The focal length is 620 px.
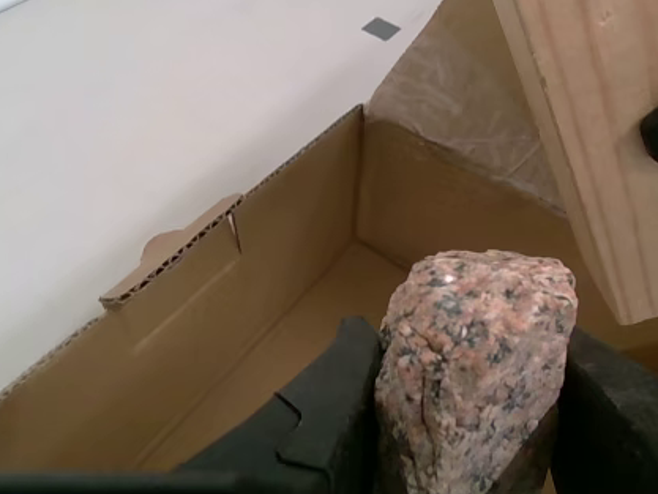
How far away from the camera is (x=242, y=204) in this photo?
0.245 meters

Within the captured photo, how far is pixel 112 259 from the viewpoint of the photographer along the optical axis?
1.202 feet

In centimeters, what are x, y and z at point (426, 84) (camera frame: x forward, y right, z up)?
(27.0, 4.3, 7.1)

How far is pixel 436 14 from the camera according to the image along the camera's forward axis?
267 mm

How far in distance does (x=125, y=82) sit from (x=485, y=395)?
43.7 centimetres

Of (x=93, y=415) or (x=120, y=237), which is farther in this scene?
(x=120, y=237)

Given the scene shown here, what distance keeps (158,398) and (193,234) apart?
0.284ft

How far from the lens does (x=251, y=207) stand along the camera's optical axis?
0.252 meters

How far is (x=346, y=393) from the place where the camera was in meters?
0.075

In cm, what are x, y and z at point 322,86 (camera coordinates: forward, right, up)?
(45.9, -0.4, 11.8)

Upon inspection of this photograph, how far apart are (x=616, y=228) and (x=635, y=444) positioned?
0.074m

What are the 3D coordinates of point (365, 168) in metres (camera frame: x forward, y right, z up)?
(0.316, 0.019, 0.040)

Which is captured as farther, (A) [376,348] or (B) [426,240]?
(B) [426,240]

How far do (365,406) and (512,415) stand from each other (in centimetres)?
1.9

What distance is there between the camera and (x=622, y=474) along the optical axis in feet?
0.218

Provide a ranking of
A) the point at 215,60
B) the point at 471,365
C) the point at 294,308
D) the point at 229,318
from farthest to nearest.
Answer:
the point at 215,60 → the point at 294,308 → the point at 229,318 → the point at 471,365

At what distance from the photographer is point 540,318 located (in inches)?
3.01

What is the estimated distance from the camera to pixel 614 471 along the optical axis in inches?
2.69

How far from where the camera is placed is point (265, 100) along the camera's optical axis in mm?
449

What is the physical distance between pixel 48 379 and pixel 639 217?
0.184 m

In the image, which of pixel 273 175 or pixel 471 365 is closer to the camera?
pixel 471 365

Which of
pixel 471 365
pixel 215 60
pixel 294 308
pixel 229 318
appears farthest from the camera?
pixel 215 60

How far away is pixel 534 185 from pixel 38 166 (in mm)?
308
